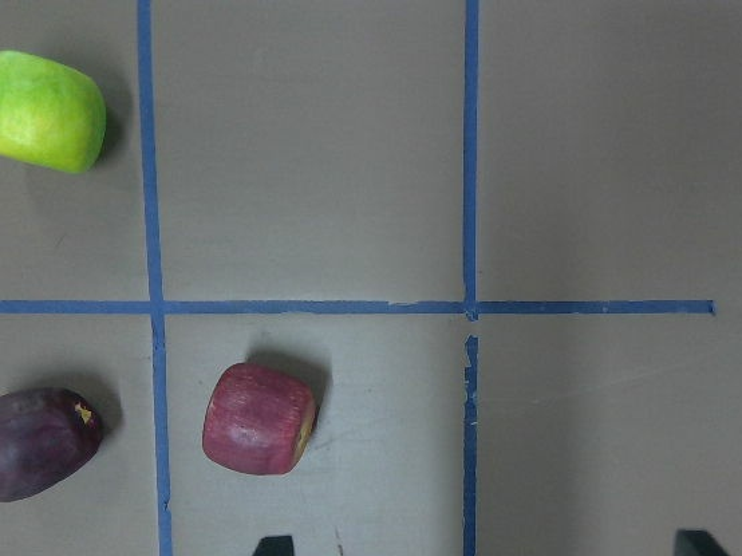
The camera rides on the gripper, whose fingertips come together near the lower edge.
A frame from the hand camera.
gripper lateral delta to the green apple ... left: 26cm
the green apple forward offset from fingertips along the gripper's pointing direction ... 25cm
